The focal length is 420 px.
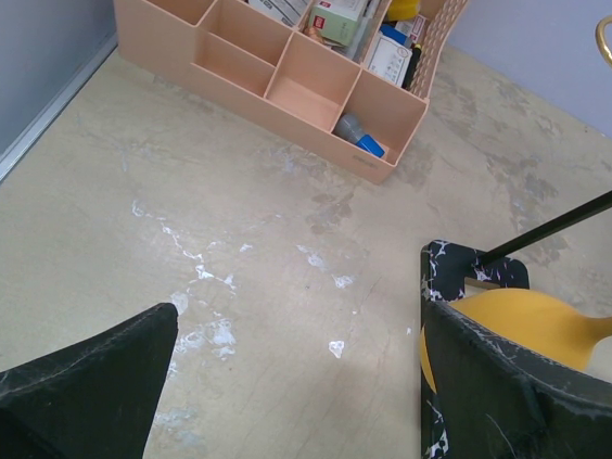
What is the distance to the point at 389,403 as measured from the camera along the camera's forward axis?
0.404 meters

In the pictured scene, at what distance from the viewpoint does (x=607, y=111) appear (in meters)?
0.677

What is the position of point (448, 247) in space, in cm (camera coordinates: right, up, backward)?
(16.4, -2.1, -47.7)

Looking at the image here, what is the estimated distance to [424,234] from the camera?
0.499 metres

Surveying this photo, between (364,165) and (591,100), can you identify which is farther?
(591,100)

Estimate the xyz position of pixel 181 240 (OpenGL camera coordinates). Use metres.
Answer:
(-0.118, -0.011, -0.408)

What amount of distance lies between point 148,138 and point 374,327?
11.95 inches

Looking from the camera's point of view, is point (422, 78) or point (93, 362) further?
point (422, 78)

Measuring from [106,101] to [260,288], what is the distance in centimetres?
25.0

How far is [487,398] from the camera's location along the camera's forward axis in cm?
9.2

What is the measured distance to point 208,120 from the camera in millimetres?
470

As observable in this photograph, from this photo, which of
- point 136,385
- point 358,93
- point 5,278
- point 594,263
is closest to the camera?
point 136,385

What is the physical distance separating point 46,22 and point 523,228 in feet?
1.925

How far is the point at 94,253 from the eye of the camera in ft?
1.246

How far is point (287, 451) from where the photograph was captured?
0.360 metres

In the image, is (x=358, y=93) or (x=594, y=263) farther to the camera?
(x=594, y=263)

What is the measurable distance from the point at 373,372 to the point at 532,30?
1.812ft

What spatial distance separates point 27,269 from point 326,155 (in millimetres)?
313

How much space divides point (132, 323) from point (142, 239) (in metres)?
0.298

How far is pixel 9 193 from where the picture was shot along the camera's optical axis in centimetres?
37.9

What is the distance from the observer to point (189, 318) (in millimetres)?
381

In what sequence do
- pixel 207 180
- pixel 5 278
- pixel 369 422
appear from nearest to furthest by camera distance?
pixel 5 278
pixel 369 422
pixel 207 180

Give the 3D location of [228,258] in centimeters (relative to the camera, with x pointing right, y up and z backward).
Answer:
(-7.5, -2.9, -41.4)
